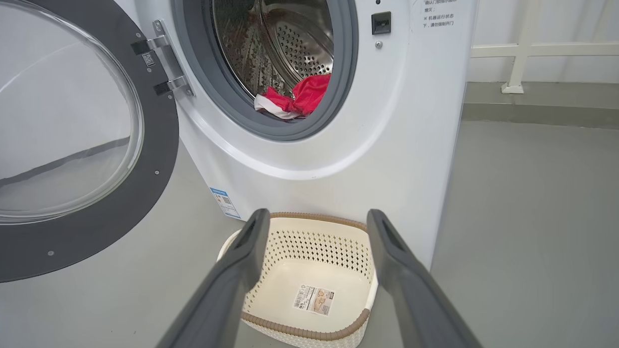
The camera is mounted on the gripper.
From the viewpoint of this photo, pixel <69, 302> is 633 mm away.
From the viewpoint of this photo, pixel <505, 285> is 464 mm away.
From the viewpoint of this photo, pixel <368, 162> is 398 mm away.
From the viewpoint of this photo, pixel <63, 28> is 369 mm away.
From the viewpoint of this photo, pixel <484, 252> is 531 mm away.
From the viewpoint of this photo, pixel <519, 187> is 671 mm away.
